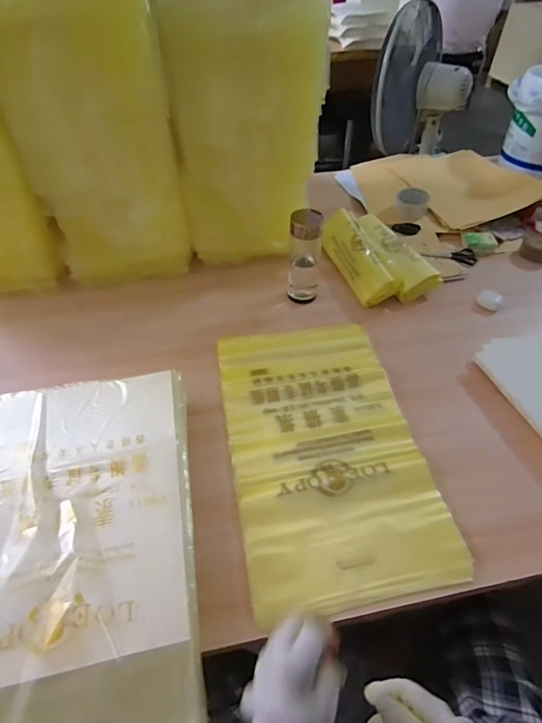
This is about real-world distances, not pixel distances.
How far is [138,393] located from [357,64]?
2.49m

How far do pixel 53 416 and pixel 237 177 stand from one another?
23.22 inches

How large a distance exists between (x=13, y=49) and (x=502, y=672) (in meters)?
1.10

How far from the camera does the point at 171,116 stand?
0.75 m

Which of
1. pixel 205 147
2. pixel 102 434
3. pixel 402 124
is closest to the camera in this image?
pixel 102 434

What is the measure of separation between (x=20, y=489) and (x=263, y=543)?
0.33m

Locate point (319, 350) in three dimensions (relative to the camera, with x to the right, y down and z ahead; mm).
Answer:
(93, -22, 780)

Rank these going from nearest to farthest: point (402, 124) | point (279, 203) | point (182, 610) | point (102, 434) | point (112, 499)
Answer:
point (182, 610) < point (112, 499) < point (102, 434) < point (279, 203) < point (402, 124)

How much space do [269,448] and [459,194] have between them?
37.98 inches

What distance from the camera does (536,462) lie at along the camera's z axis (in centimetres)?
64.2

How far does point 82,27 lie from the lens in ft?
1.93

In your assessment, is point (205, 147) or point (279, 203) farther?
point (279, 203)

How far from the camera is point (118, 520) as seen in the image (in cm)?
50.2

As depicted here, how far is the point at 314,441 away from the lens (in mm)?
651

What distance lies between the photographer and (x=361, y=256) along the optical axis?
892mm

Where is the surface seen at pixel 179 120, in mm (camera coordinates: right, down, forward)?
(-171, -451, 757)

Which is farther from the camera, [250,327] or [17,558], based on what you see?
[250,327]

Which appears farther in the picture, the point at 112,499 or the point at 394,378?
the point at 394,378

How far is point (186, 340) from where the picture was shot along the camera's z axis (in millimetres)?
858

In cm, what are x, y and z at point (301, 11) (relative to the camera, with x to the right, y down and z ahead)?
(4.9, -56.6, 65.6)

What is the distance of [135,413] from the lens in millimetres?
606

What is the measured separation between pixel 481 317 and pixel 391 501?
48.2 centimetres

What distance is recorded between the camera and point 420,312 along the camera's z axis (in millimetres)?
868
